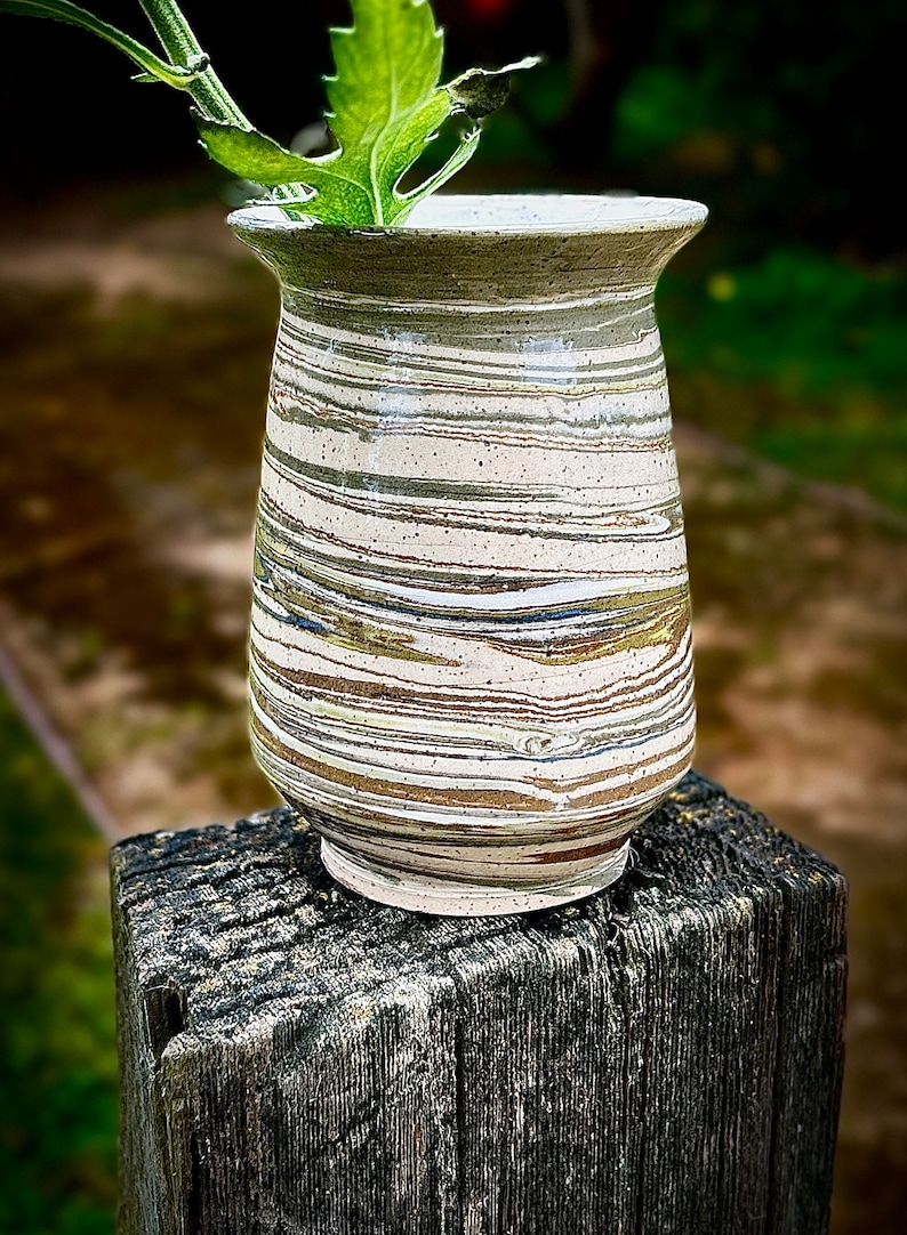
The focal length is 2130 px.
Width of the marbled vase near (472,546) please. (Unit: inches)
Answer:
3.6 in.
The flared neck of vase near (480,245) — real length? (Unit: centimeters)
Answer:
9.1 cm.
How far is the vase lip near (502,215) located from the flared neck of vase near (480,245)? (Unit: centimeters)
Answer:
8.3 cm.
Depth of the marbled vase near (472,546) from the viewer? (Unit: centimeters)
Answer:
44.4 cm.
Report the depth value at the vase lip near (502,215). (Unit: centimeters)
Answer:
50.6 cm.
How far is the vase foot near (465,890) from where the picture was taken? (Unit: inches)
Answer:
19.0 in.
